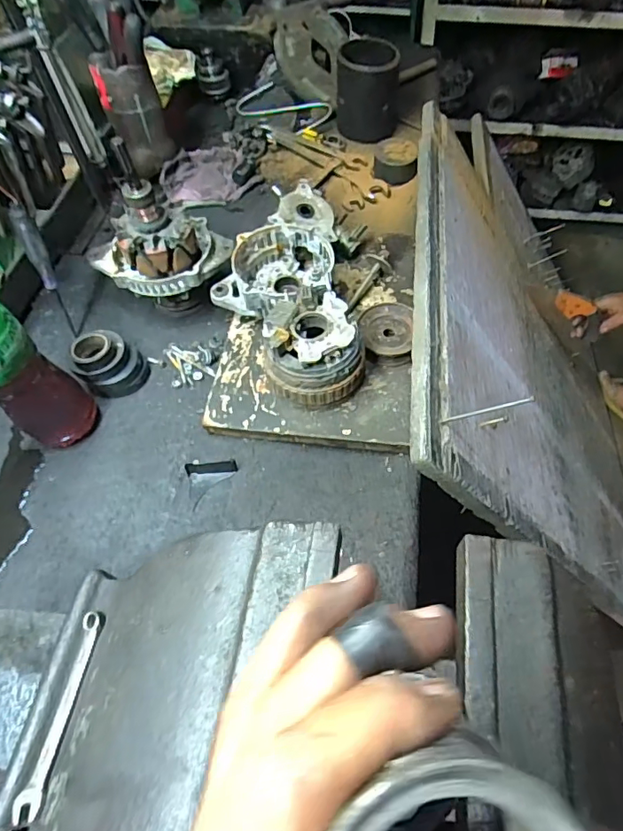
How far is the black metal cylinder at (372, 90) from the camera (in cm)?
93.3
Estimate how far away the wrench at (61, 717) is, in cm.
31.6
